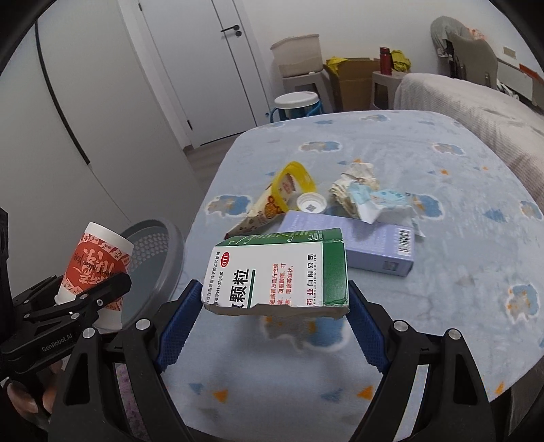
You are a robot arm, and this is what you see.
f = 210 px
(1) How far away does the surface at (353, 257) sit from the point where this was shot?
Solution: 20.1 cm
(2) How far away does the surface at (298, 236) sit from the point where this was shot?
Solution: 11.7 cm
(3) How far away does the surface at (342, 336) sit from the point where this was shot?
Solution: 16.9 cm
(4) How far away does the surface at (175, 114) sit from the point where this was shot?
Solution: 167.1 cm
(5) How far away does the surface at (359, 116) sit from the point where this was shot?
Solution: 48.4 cm
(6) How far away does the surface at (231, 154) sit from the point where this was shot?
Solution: 49.0 cm
